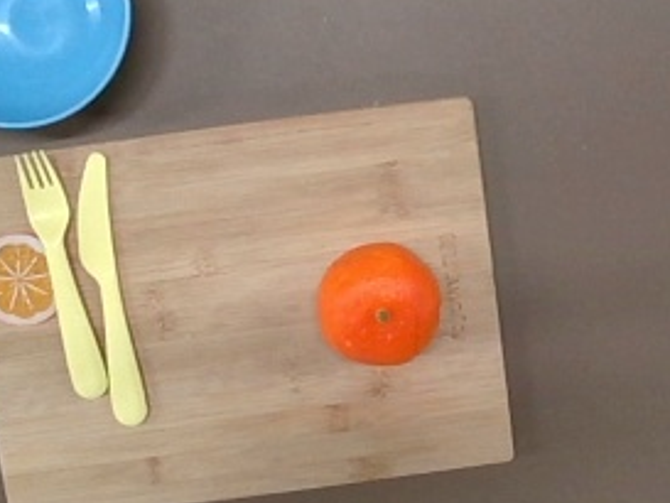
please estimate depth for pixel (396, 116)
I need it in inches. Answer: Roughly 23.1 inches.
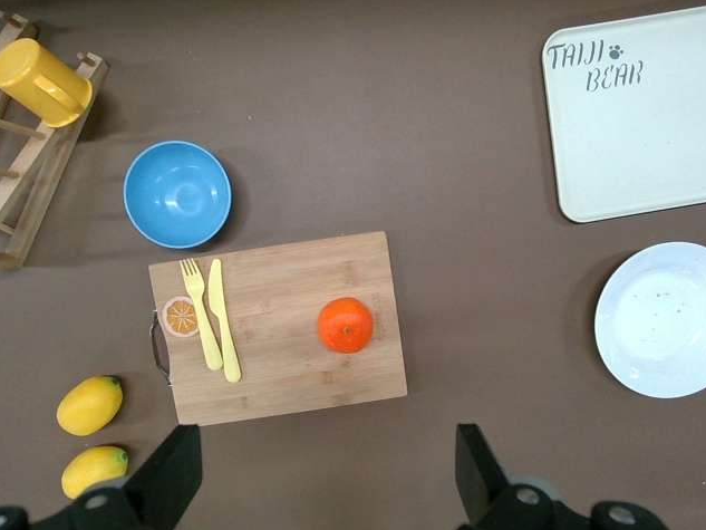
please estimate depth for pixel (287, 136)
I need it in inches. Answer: Roughly 23.5 inches.
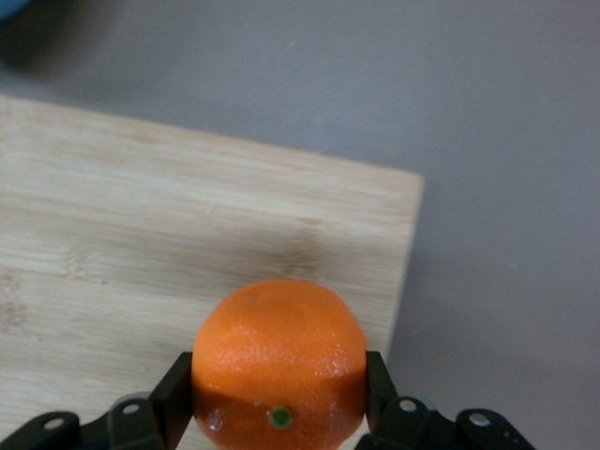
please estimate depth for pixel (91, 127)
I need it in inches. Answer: Roughly 7.5 inches.
